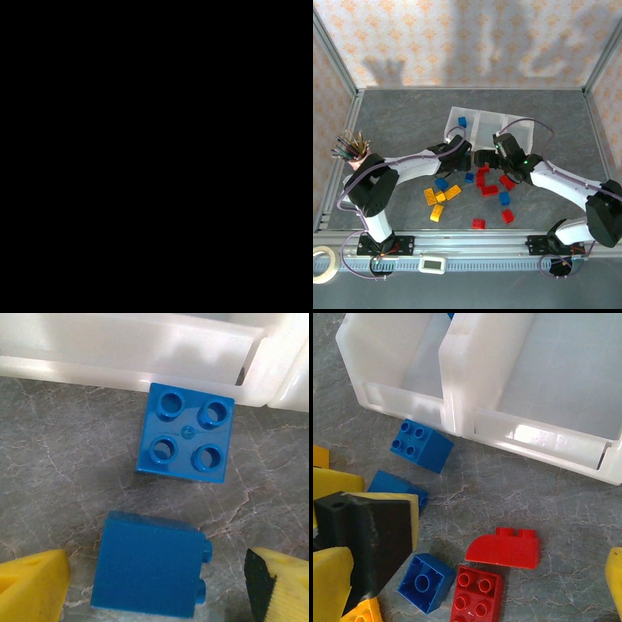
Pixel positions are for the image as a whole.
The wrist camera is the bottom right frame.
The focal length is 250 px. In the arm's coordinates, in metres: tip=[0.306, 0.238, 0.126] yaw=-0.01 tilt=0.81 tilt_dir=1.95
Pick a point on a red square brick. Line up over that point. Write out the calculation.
Red square brick: at (477, 591)
Spot straight below the gripper: (525, 550)
Error right in the picture ≈ -0.038 m
Error up in the picture ≈ -0.029 m
Picture right, in the arm's axes = (cos(yaw), sin(yaw)) = (cos(-0.01), sin(-0.01)) = (1.000, -0.010)
Picture up, in the arm's axes = (-sin(yaw), cos(yaw)) = (0.010, 1.000)
Move = error right * picture right + error up * picture up = -0.038 * (1.000, -0.010) + (-0.029) * (0.010, 1.000) = (-0.038, -0.029) m
New position = tip + move = (0.306, 0.238) + (-0.038, -0.029) = (0.268, 0.209) m
Distance to move = sqrt((-0.038)^2 + (-0.029)^2) = 0.048 m
Lined up before moving (within 0.02 m)? 0.048 >= 0.02, so no
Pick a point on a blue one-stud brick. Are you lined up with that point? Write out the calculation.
Blue one-stud brick: at (425, 582)
Spot straight below the gripper: (525, 550)
Error right in the picture ≈ -0.083 m
Error up in the picture ≈ -0.026 m
Picture right, in the arm's axes = (cos(yaw), sin(yaw)) = (cos(-0.01), sin(-0.01)) = (1.000, -0.010)
Picture up, in the arm's axes = (-sin(yaw), cos(yaw)) = (0.010, 1.000)
Move = error right * picture right + error up * picture up = -0.083 * (1.000, -0.010) + (-0.026) * (0.010, 1.000) = (-0.083, -0.025) m
New position = tip + move = (0.306, 0.238) + (-0.083, -0.025) = (0.223, 0.213) m
Distance to move = sqrt((-0.083)^2 + (-0.025)^2) = 0.087 m
Lined up (within 0.02 m)? 0.087 >= 0.02, so no
